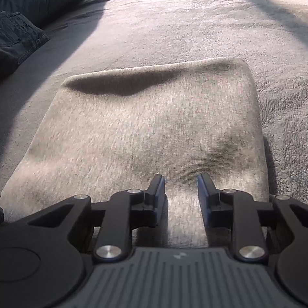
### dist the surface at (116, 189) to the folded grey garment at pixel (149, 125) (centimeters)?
6.7 centimeters

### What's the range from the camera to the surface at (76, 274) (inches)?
2.0 inches

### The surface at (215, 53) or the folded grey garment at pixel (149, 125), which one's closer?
the folded grey garment at pixel (149, 125)

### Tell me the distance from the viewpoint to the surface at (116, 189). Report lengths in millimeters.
168 millimeters

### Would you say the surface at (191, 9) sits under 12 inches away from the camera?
no

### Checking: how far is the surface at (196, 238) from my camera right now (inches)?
5.0 inches

